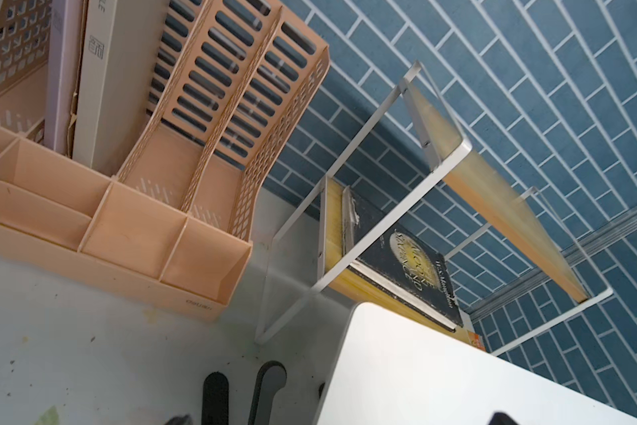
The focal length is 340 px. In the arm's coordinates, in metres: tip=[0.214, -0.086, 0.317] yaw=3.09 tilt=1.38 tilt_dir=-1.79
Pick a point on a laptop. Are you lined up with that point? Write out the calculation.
Laptop: pixel (467, 402)
Going straight down, the gripper lands: below the picture
Offset right in the picture ≈ 0.105 m
Offset up in the picture ≈ 0.038 m
Picture right, in the arm's axes = (cos(yaw), sin(yaw)) = (cos(3.09), sin(3.09)) = (-0.999, 0.052)
Picture up, in the arm's axes = (-sin(yaw), cos(yaw)) = (-0.052, -0.999)
Move = offset right · picture right + offset up · picture up = 0.105 · (-0.999, 0.052) + 0.038 · (-0.052, -0.999) = (-0.107, -0.033) m
New position = tip + move = (0.214, -0.086) + (-0.107, -0.033) = (0.107, -0.119) m
Length of the move = √((-0.107)² + (-0.033)²) = 0.112 m
Lined up (within 0.02 m)? 0.112 ≥ 0.02, so no
